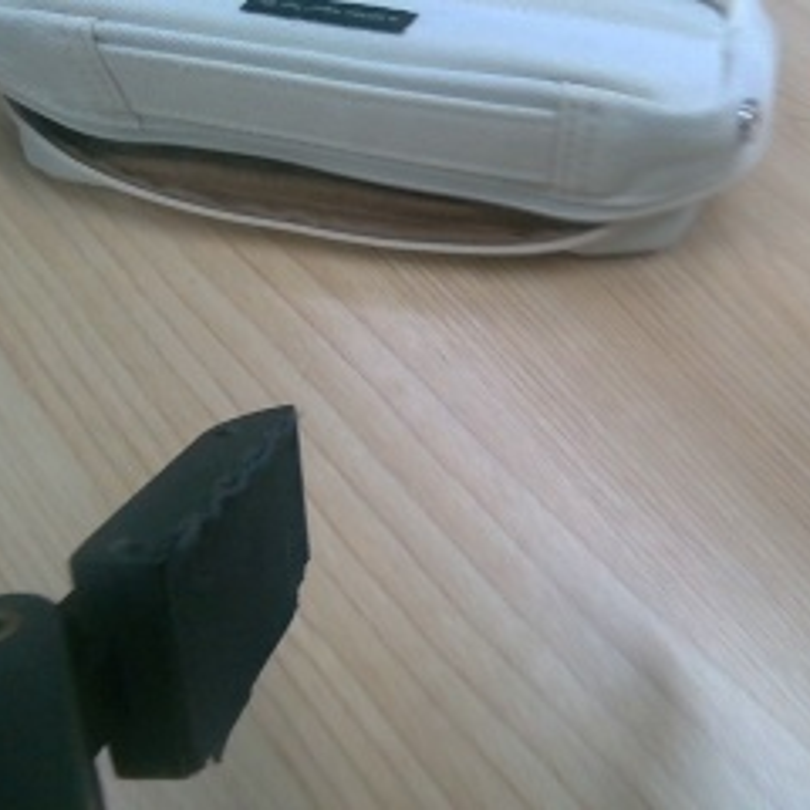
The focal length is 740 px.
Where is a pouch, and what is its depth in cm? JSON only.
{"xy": [376, 102], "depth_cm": 17.6}
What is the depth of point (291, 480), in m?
0.09
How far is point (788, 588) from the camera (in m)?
0.16
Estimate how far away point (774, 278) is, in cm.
20.6
